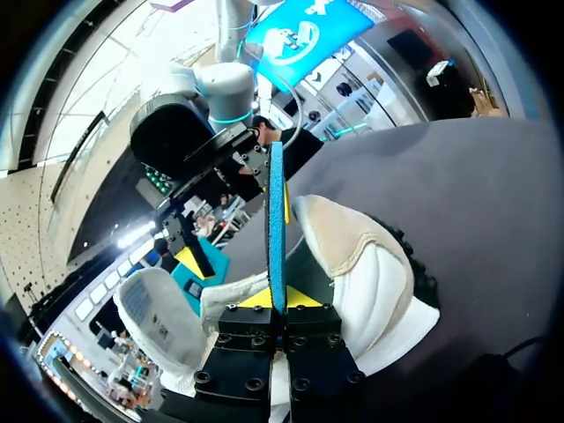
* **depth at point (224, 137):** 162 mm
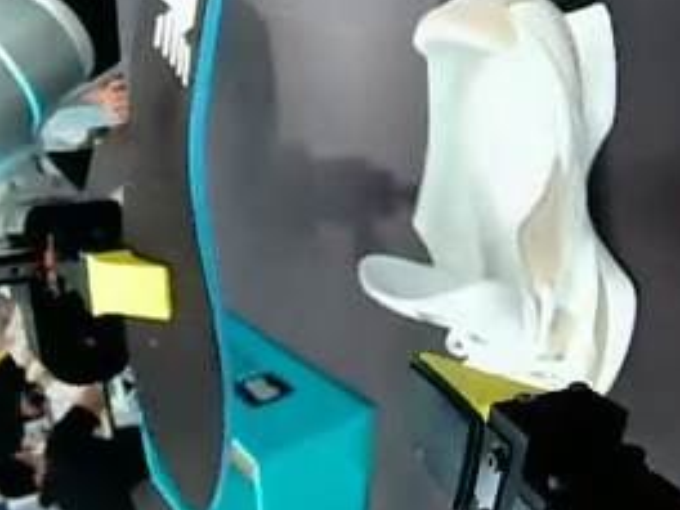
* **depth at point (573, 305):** 278 mm
